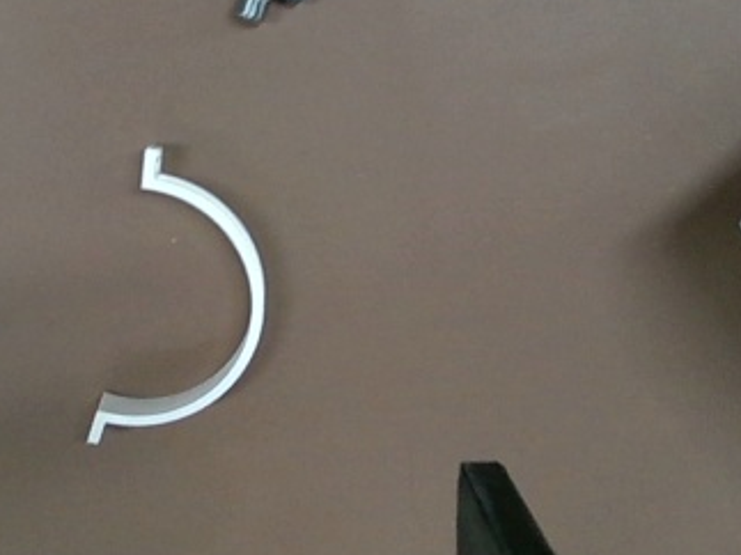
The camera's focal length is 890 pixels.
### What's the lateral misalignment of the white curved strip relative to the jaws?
Maybe 3.0 inches to the left.

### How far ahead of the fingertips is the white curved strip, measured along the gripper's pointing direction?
About 15.2 inches along the axis.

